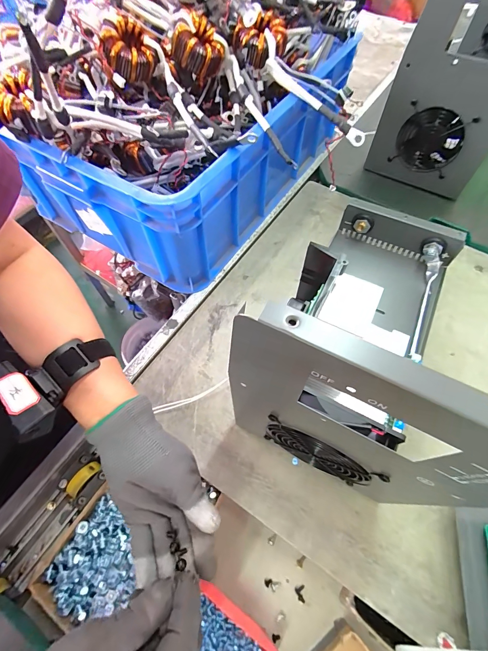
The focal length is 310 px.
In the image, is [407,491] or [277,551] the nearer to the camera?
[407,491]

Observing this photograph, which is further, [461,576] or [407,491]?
[461,576]

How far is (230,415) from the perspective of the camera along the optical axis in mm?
436

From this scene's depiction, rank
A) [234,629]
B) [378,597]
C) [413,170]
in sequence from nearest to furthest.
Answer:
[378,597] → [234,629] → [413,170]

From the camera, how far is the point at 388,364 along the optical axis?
14.2cm

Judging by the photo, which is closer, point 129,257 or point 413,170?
point 129,257

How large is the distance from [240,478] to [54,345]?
10.64 inches

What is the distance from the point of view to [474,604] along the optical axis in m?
0.323

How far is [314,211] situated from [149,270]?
0.360 m

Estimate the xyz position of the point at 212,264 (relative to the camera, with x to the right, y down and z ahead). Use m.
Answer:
(-0.056, -0.108, 0.549)

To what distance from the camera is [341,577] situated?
0.350m

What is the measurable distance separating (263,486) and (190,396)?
0.155m

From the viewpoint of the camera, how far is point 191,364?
474 millimetres

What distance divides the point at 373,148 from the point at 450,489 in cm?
67.8

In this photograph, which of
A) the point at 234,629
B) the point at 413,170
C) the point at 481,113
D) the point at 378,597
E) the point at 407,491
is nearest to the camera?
the point at 407,491

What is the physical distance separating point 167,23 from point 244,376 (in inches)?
20.90

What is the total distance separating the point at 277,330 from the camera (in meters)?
0.156

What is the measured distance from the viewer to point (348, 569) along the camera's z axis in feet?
1.156

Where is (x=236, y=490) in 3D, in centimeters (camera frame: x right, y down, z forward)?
(-0.9, 20.8, 38.9)

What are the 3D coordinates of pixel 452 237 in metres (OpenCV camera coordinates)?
(0.350, -0.148, 0.518)

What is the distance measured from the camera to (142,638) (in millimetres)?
222

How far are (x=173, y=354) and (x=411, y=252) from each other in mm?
471

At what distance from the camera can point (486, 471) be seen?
0.163 metres
